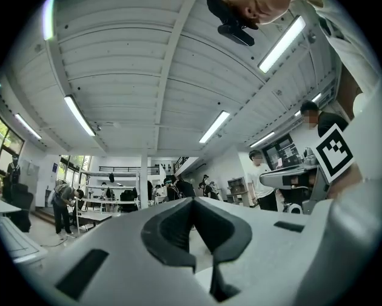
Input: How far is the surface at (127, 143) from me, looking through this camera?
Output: 2.84 m
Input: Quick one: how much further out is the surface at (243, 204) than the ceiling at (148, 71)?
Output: 1.86 m
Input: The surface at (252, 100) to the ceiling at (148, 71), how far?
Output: 2.34 m
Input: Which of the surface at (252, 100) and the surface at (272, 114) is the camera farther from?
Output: the surface at (272, 114)
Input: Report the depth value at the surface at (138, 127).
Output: 2.31 m
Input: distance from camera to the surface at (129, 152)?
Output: 3.11 m
